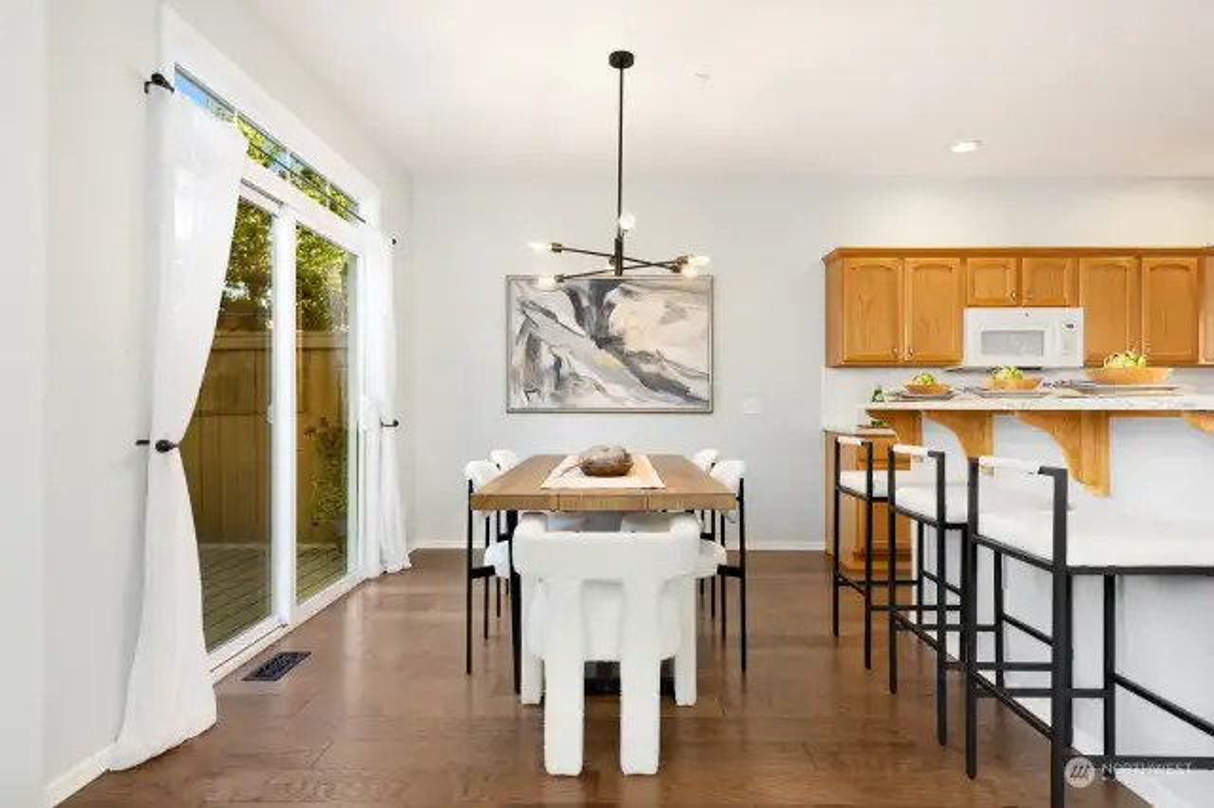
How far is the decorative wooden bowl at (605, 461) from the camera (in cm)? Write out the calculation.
Edges: (577, 462), (632, 462)
True span: about 21.4 cm
Apparent span = 632 - 577 = 55 px
Focal length: about 750 px
Depth = focal length * true span / apparent span = 750 * 21.4 / 55 = 291.8 cm
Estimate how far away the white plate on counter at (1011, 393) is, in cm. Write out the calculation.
Edges: (962, 392), (1049, 394)
True span: about 32.7 cm
Apparent span = sqrt((1049 - 962)^2 + (394 - 392)^2) = 87 px
Depth = focal length * true span / apparent span = 750 * 32.7 / 87 = 281.9 cm
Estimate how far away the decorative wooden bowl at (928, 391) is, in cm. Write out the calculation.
Edges: (905, 390), (952, 390)
True span: about 20.1 cm
Apparent span = 952 - 905 = 47 px
Depth = focal length * true span / apparent span = 750 * 20.1 / 47 = 320.7 cm
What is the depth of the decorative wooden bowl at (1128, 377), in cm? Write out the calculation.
Edges: (1088, 376), (1169, 376)
True span: about 27.3 cm
Apparent span = 1169 - 1088 = 81 px
Depth = focal length * true span / apparent span = 750 * 27.3 / 81 = 252.8 cm
